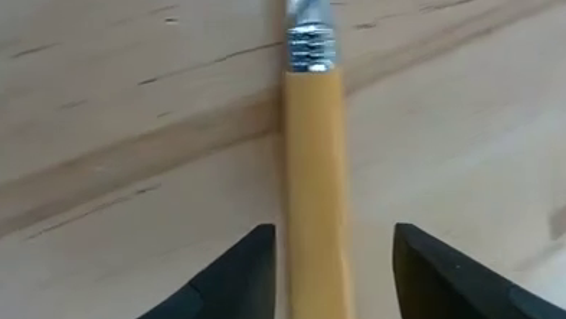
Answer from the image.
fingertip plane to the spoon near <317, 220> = 1.1cm
